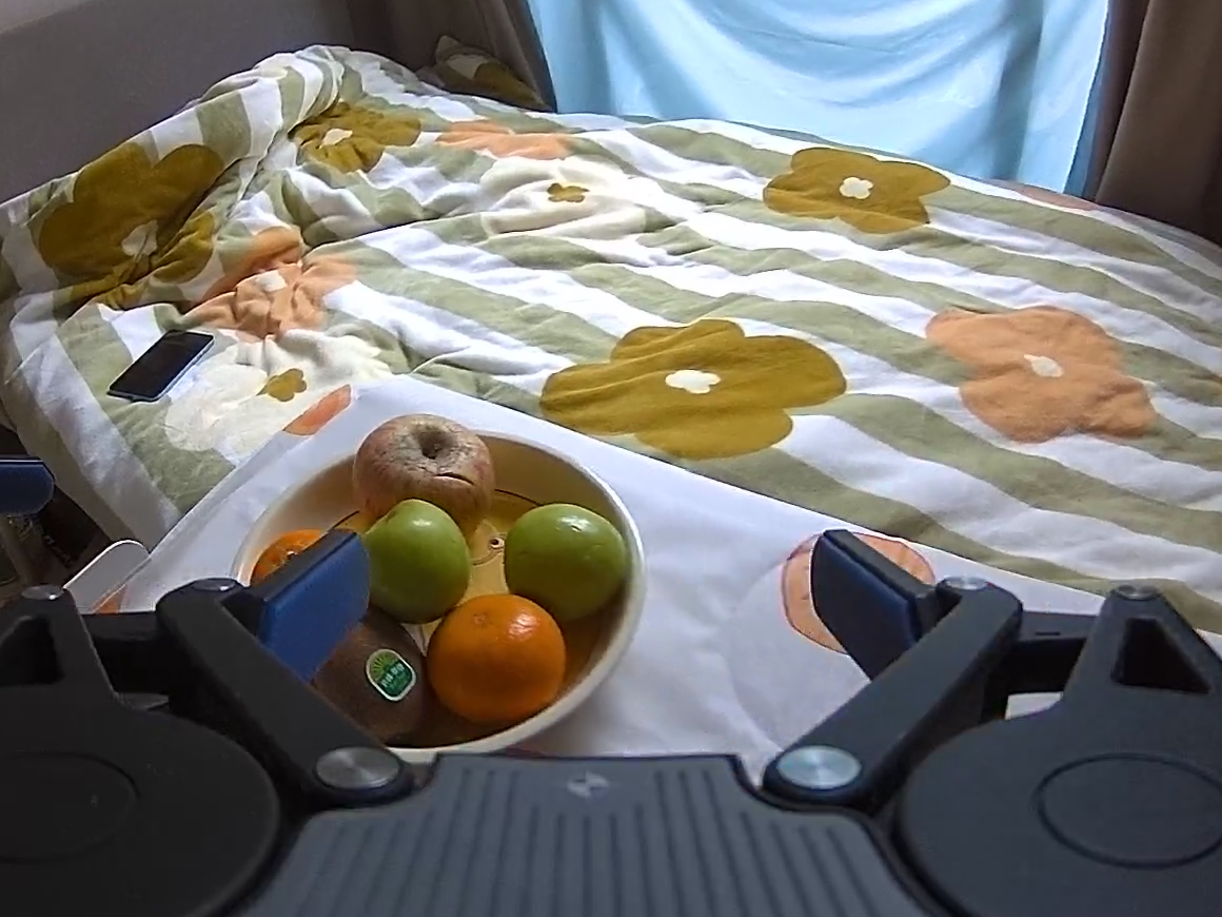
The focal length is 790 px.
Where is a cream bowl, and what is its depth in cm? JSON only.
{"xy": [622, 603], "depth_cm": 33.9}
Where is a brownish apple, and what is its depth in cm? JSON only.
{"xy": [421, 471], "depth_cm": 36.3}
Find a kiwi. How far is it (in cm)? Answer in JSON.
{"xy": [374, 677], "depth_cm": 29.0}
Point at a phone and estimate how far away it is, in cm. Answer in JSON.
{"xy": [160, 366], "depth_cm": 87.7}
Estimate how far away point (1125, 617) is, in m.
0.073
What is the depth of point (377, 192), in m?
1.193
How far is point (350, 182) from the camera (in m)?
1.194
